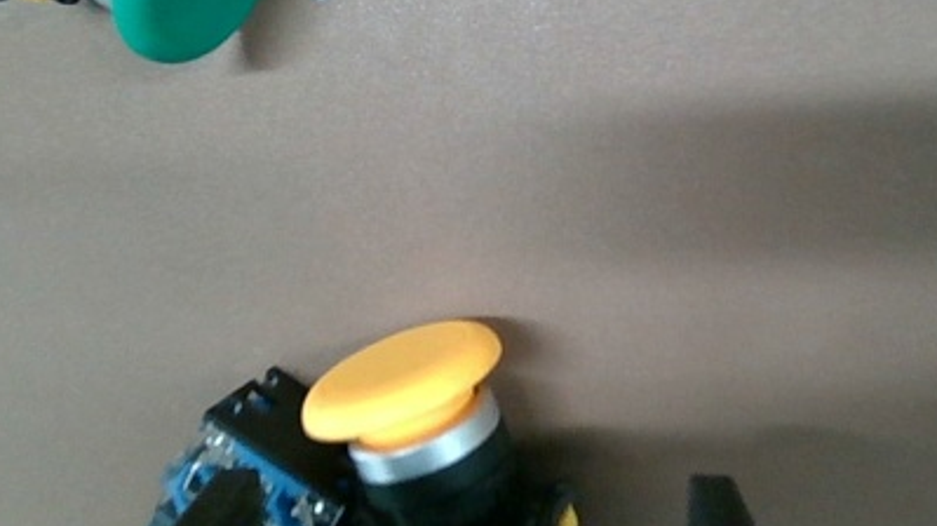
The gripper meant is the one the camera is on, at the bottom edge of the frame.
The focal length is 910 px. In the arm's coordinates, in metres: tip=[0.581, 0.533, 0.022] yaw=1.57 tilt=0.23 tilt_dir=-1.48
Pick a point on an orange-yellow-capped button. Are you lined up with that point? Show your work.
Orange-yellow-capped button: pixel (402, 386)
Where the gripper would land: (481, 508)
Gap right in the image ≈ -0.012 m
Gap up in the image ≈ 0.025 m
Image right, in the arm's axes = (cos(yaw), sin(yaw)) = (cos(1.57), sin(1.57)) = (0.001, 1.000)
Image up, in the arm's axes = (-sin(yaw), cos(yaw)) = (-1.000, 0.001)
Move = gap right * image right + gap up * image up = -0.012 * (0.001, 1.000) + 0.025 * (-1.000, 0.001) = (-0.025, -0.012) m
New position = tip + move = (0.581, 0.533) + (-0.025, -0.012) = (0.556, 0.521) m
Distance to move = sqrt((-0.025)^2 + (-0.012)^2) = 0.028 m
Lined up (within 0.02 m)? 0.028 >= 0.02, so no
